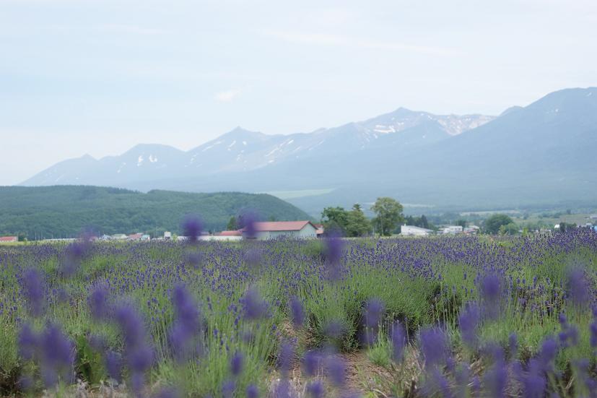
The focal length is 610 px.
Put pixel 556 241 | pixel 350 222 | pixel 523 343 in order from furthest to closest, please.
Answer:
pixel 350 222
pixel 556 241
pixel 523 343

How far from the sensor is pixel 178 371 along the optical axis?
10.3 feet

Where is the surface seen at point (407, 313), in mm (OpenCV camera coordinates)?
(933, 982, 5254)

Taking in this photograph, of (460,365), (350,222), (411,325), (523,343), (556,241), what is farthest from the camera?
(350,222)

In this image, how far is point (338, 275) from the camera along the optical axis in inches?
219

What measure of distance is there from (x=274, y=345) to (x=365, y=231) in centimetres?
4977

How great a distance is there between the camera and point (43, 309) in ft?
15.4

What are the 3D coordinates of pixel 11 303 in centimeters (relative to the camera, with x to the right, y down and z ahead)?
(-233, 85, 500)

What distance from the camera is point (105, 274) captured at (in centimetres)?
689

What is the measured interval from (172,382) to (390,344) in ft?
5.53

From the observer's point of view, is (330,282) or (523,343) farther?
(330,282)

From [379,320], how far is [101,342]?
1987 millimetres

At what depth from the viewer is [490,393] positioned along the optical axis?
2674 millimetres

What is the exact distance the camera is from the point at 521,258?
20.7ft

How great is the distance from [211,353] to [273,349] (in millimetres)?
1386

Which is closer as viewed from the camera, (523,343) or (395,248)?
(523,343)

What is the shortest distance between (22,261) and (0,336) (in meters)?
3.85

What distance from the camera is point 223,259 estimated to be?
721cm

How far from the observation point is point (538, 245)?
23.1 feet

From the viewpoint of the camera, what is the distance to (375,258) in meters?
6.64

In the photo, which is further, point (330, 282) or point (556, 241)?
point (556, 241)

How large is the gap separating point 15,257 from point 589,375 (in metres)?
7.49

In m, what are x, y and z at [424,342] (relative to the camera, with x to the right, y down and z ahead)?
(0.67, 0.76, 3.25)
